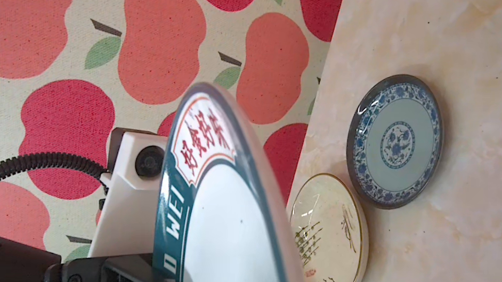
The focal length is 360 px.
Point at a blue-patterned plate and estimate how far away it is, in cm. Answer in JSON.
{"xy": [396, 140], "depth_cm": 43.7}
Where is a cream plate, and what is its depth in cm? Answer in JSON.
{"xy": [327, 240], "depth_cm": 53.3}
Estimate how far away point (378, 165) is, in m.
0.459
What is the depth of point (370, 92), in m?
0.466
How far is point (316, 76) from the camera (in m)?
0.695
